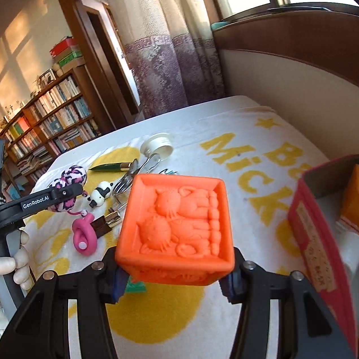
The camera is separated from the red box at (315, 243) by 110 millimeters.
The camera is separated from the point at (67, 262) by 204 millimeters.
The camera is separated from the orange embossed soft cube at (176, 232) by 80 millimeters.
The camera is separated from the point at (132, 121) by 1904 millimeters.
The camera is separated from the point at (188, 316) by 125 millimeters.
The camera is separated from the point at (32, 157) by 1621 millimeters.
